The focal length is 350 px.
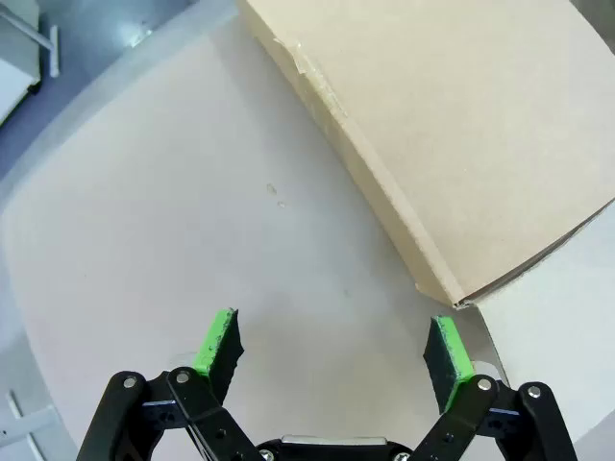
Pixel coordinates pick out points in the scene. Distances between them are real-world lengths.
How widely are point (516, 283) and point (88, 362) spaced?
0.34 m

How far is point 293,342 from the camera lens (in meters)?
0.24

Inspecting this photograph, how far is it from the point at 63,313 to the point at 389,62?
343mm

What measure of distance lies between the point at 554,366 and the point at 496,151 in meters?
0.09

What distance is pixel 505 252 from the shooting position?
119mm

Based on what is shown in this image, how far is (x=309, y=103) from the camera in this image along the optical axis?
21.5 centimetres

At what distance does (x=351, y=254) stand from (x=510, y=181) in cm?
13.6

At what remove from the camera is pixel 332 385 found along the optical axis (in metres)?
0.23

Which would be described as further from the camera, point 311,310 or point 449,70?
point 311,310

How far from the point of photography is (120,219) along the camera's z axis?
0.27 metres

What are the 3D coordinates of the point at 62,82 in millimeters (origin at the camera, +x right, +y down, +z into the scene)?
(-1310, -821, 1410)

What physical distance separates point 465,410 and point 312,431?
0.597 feet

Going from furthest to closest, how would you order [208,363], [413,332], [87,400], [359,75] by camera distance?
[87,400], [413,332], [359,75], [208,363]

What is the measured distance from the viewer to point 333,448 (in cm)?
7.5

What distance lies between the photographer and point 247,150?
260mm

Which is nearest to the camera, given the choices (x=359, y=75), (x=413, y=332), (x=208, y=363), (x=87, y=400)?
(x=208, y=363)

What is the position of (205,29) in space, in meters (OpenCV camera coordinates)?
(-0.098, -0.196, 0.282)

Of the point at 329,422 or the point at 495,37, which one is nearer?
the point at 495,37

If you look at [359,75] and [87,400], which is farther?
[87,400]

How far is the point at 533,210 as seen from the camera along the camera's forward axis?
0.375ft

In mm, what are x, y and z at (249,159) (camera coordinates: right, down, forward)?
(-44, -58, 259)

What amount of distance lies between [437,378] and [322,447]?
0.204ft

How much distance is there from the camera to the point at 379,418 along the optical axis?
8.86 inches
